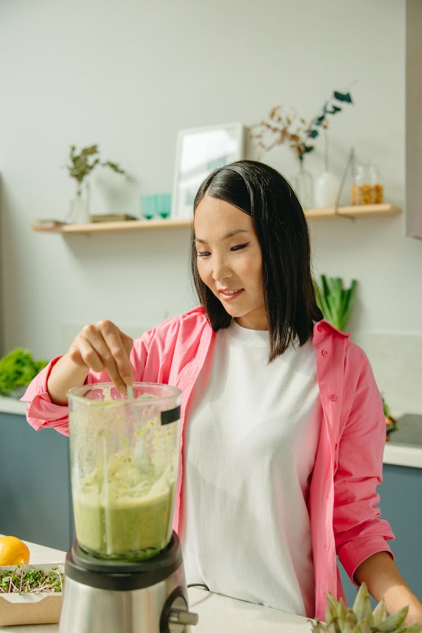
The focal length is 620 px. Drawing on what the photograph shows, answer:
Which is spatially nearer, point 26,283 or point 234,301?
point 234,301

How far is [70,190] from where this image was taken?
3.32 meters

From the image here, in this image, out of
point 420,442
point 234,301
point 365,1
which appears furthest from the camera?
point 365,1

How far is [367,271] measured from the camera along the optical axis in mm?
2572

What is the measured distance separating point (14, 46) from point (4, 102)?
307mm

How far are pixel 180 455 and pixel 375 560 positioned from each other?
0.38 meters

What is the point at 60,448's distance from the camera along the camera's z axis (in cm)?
268

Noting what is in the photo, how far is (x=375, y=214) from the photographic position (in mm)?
2510

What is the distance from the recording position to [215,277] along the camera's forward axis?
1.10 m

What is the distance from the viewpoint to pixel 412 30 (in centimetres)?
199

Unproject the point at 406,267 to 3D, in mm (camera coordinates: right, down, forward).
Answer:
(787, -197, 2496)

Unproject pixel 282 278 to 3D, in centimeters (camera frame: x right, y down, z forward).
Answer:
(13, -7, 113)

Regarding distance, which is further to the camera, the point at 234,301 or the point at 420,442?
the point at 420,442

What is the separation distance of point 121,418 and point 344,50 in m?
2.29

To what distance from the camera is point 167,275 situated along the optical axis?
10.0 feet

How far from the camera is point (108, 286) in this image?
3.24 meters

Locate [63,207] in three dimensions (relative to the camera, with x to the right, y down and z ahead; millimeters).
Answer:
(-797, -589, 3346)

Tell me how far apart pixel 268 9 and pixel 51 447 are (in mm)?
2143

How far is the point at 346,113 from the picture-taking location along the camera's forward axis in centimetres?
257

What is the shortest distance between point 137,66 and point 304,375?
242cm

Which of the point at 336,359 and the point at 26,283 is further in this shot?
the point at 26,283

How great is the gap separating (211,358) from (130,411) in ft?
1.65

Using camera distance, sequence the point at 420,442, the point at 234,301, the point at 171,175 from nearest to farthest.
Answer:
the point at 234,301 < the point at 420,442 < the point at 171,175
